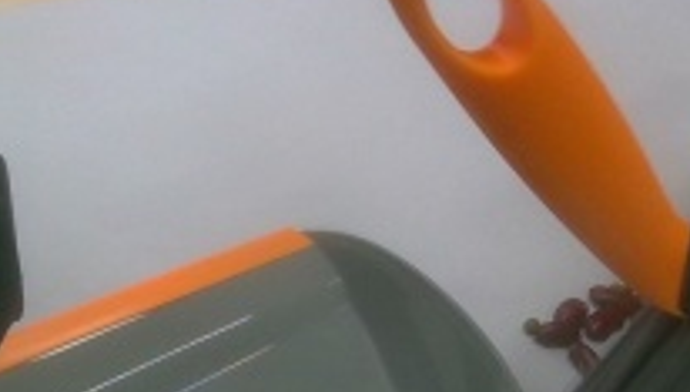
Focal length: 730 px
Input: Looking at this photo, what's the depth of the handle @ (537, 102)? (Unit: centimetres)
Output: 15
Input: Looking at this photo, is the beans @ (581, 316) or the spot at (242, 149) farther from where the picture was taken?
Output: spot at (242, 149)
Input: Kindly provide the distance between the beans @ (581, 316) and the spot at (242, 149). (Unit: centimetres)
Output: 14
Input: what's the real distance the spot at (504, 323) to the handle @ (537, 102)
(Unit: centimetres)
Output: 12
